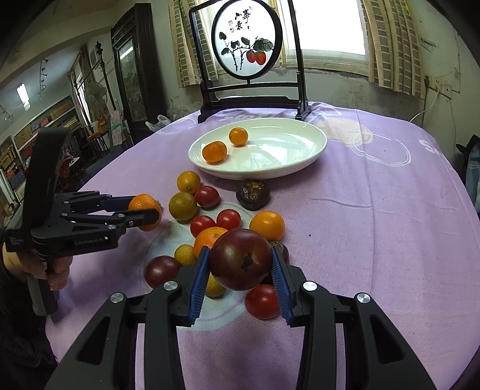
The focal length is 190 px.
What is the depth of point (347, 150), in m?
0.31
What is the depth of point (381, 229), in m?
0.17
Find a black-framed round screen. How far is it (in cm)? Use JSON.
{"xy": [246, 45], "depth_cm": 39.3}
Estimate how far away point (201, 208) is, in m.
0.25
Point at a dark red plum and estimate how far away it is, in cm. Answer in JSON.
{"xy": [240, 263], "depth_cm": 9.8}
